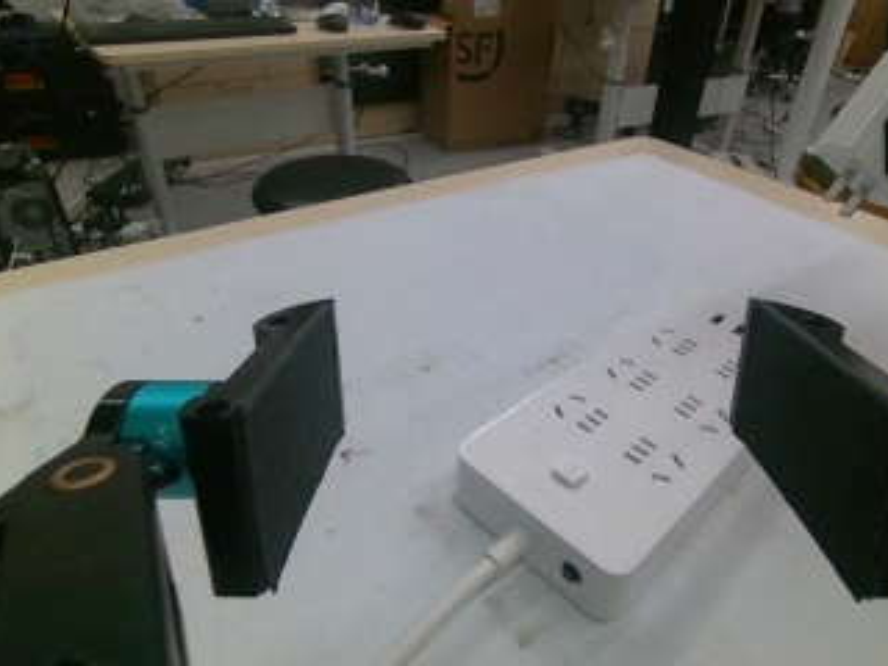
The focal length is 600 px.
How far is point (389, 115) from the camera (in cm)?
274.5
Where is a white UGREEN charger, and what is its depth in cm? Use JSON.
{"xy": [600, 467], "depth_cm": 25.0}
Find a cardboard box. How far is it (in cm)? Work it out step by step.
Pixel: (487, 67)
Edges: (423, 74), (550, 74)
Apparent size = 550 - 423 = 127 px
Physical size ≈ 58.7 cm
Distance = focal length * physical size / apparent size = 600 * 58.7 / 127 = 277.3 cm
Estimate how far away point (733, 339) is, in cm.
33.2
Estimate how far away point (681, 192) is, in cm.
59.4
